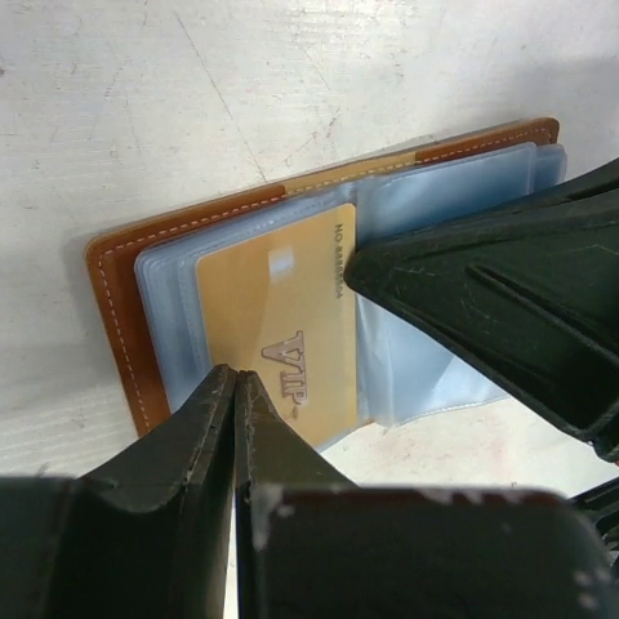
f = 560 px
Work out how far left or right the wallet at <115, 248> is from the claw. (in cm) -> Close to 3.1 cm to the left.
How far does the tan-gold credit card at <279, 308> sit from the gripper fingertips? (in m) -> Estimated at 0.028 m.
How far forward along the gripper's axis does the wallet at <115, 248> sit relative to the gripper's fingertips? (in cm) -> Something like 2.3 cm.
